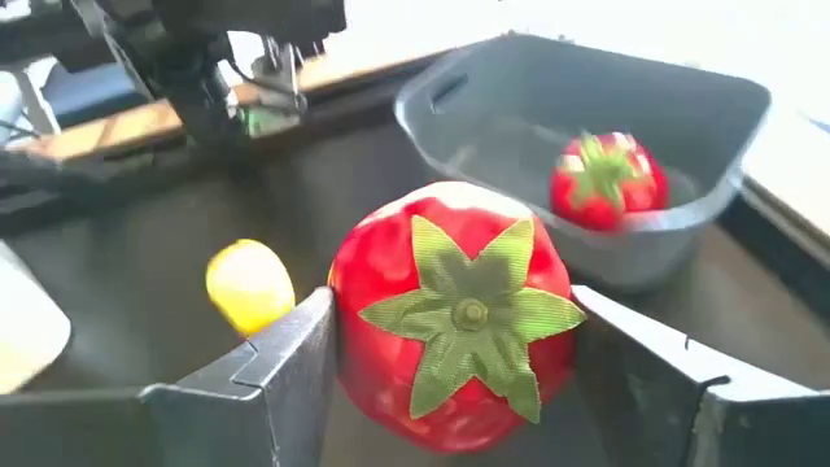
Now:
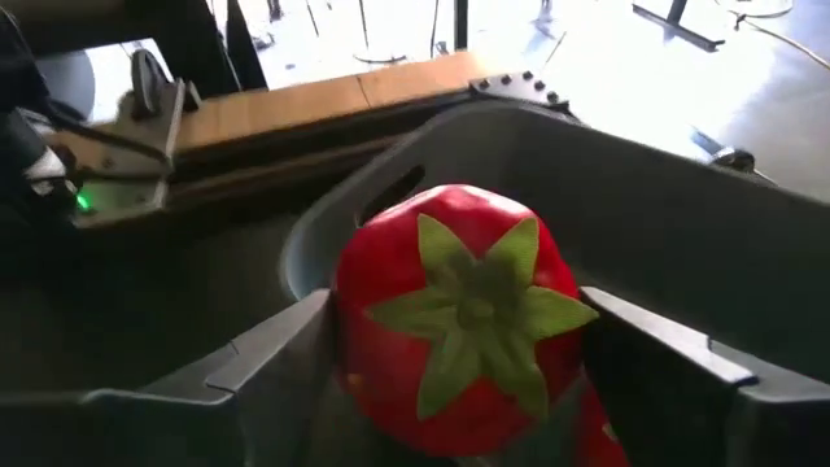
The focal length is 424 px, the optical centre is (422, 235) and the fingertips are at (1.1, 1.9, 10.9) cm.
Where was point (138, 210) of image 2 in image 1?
[285, 125]
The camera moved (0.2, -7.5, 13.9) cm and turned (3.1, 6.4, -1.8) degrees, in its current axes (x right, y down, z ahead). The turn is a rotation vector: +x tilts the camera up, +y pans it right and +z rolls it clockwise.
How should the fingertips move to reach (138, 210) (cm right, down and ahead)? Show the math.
Same point in image 1: (285, 125)
Lens distortion: small
With the camera's turn undone = (285, 125) rotated by (-3.1, -6.4, 1.8) degrees = (236, 140)
Shift in x = 236 - 138 = 98 px
Pixels from centre = 236 - 422 = -186 px
Depth = (focal length * move right - pixels from centre * move ahead) / shift = (424 * 0.2 - (-186) * 13.9) / 98 = (84.8 - (-2585.4)) / 98 = 2670.2 / 98 = 27.2 cm
Right of the camera: about -18.5 cm
Down from the camera: about -1.6 cm
Offset = (right, down, depth) - fingertips = (-18.5, -1.6, 27.2) - (1.1, 1.9, 10.9) = (-19.6, -3.5, 16.3) cm
Would closing now pinch that exact spot? no
